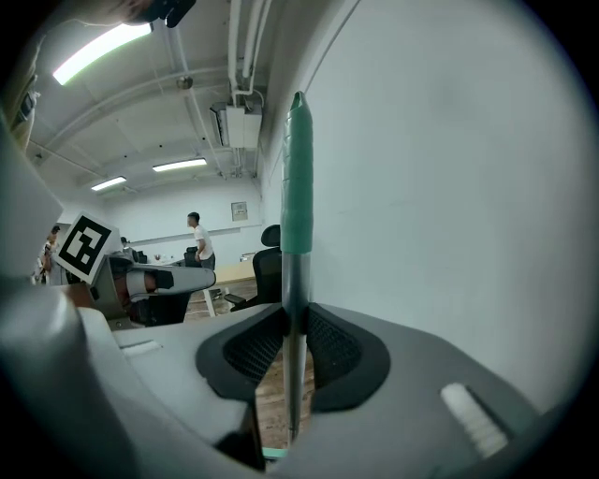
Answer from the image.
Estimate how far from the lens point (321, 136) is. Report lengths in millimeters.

788 mm

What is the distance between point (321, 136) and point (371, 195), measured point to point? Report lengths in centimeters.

56.3 cm

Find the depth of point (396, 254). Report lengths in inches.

18.0 in

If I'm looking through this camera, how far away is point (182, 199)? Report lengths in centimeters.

392.6 cm

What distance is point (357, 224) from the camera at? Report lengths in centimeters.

63.5 cm

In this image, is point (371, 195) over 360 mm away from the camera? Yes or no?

yes

